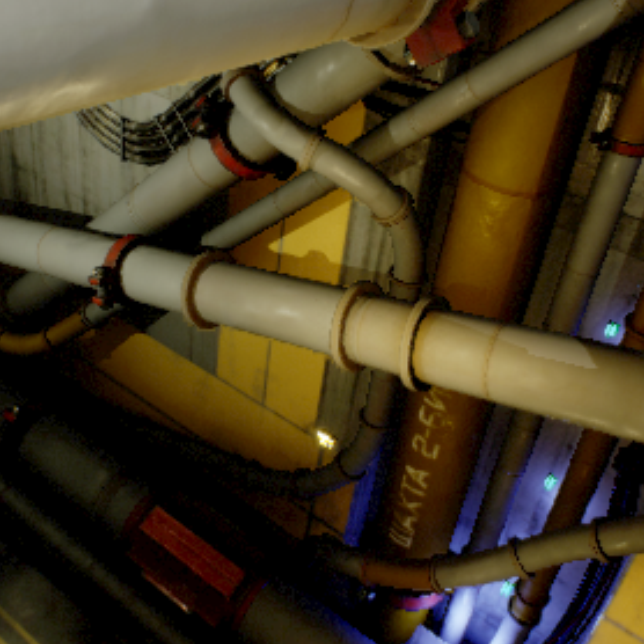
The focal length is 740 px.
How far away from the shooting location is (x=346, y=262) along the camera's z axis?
6366 mm

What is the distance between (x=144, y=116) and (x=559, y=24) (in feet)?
14.0

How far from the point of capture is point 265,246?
6860 mm

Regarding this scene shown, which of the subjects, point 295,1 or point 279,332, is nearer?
point 295,1

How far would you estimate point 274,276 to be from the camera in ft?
18.2

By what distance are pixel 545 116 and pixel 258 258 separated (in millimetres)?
3198

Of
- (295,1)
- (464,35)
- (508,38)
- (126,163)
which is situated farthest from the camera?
(126,163)

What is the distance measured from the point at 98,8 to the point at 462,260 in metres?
3.99

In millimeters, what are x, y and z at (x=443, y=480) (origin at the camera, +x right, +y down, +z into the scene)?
(1044, 1327, 6561)

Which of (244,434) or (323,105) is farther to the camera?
(244,434)

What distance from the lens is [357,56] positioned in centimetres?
458

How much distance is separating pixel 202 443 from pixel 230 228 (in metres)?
3.12

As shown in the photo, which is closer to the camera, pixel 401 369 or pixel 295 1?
pixel 295 1

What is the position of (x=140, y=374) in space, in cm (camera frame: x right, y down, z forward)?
(-220, 58, 905)

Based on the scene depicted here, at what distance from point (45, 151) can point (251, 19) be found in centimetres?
685

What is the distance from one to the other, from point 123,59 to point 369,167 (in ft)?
11.0

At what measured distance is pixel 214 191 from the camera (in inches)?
238

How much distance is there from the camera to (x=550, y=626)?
295 inches

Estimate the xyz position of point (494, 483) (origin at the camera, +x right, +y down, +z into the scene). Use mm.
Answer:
(1478, 1343, 6546)

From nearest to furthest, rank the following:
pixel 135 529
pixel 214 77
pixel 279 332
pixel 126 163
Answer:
pixel 279 332 → pixel 214 77 → pixel 126 163 → pixel 135 529

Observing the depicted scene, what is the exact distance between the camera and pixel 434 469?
21.3 ft

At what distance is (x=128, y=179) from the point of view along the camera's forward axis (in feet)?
24.9

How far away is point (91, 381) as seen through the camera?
9.81m
